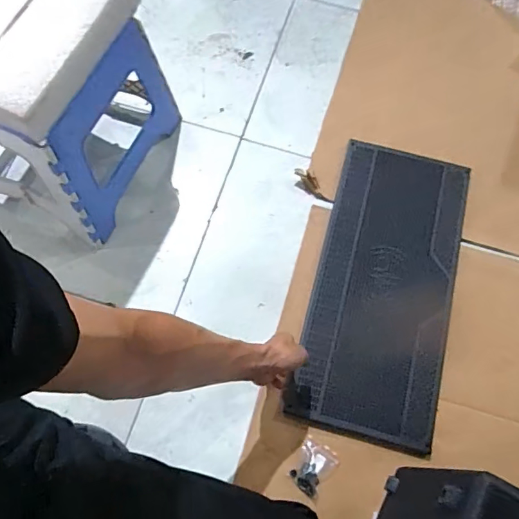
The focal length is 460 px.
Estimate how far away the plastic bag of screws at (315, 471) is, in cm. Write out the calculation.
Edges: (327, 446), (298, 490)
Physical size ≈ 8.1 cm
Apparent size = sqrt((327 - 298)^2 + (490 - 446)^2) = 53 px
Depth = focal length * physical size / apparent size = 460 * 8.1 / 53 = 70.3 cm
